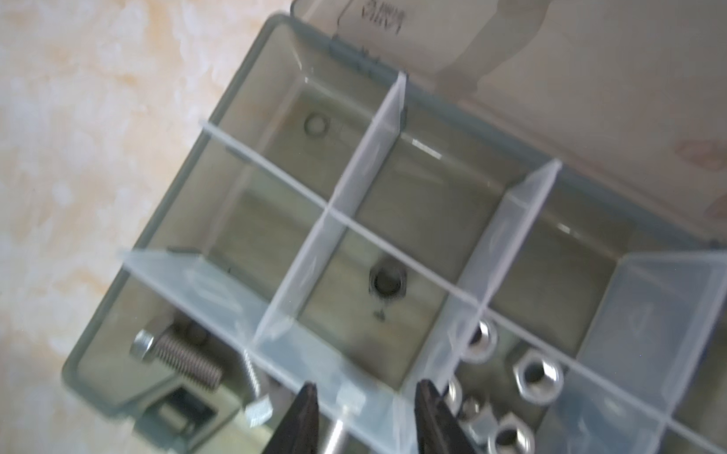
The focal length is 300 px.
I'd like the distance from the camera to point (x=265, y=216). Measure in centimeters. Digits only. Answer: 18.5
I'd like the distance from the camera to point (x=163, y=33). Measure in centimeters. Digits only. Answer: 20.9
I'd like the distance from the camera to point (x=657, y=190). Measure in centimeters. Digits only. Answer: 16.6
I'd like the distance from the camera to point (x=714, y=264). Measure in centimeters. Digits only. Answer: 11.1
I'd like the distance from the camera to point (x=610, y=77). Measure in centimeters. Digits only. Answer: 17.5
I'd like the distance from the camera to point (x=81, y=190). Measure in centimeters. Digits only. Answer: 20.3
